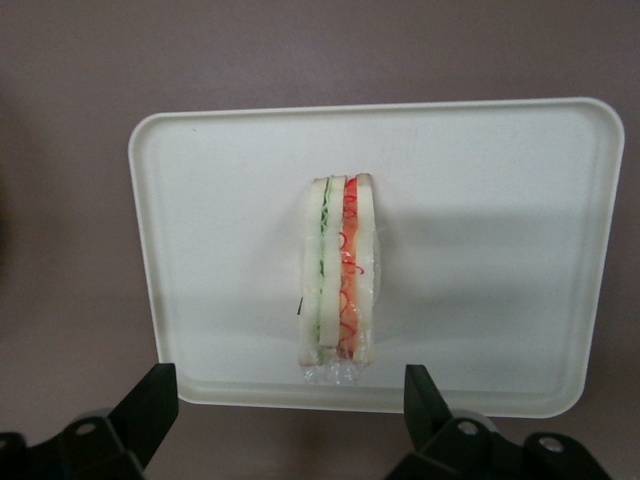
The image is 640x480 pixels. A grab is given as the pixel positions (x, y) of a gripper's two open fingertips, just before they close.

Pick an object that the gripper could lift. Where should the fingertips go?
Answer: [[289, 278], [389, 280]]

